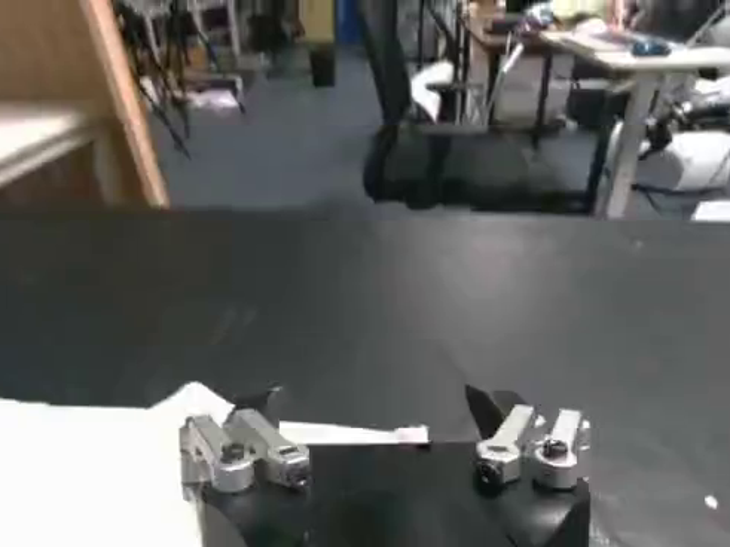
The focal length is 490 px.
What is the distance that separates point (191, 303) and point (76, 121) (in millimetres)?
885

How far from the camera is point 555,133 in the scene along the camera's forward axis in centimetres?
342.4

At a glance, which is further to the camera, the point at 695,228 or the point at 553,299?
the point at 695,228

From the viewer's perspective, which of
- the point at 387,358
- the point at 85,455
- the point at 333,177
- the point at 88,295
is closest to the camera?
the point at 85,455

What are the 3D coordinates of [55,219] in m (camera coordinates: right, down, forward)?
(-0.381, -0.067, 0.584)

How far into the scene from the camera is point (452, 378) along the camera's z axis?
1.095 feet

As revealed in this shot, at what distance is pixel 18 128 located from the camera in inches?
39.37

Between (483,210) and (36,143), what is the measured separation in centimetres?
122.2

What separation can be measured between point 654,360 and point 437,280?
0.177 meters

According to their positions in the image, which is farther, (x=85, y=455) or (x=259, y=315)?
(x=259, y=315)

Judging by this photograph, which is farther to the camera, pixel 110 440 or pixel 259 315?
pixel 259 315

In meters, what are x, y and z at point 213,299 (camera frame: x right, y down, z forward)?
(-0.133, 0.023, 0.423)

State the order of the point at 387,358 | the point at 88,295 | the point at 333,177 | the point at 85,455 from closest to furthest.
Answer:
the point at 85,455 < the point at 387,358 < the point at 88,295 < the point at 333,177

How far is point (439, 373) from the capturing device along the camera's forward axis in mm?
337

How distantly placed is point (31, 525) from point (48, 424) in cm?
7.4

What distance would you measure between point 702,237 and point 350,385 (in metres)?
0.403

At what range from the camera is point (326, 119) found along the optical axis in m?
4.094

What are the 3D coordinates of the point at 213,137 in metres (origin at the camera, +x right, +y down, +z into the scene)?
(-1.186, -1.061, 3.767)

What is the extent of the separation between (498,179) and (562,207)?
1.028 metres

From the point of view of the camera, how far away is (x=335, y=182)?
9.730 ft

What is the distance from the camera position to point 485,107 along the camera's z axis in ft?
6.916

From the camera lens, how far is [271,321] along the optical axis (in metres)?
0.393

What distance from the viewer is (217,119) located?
13.687ft
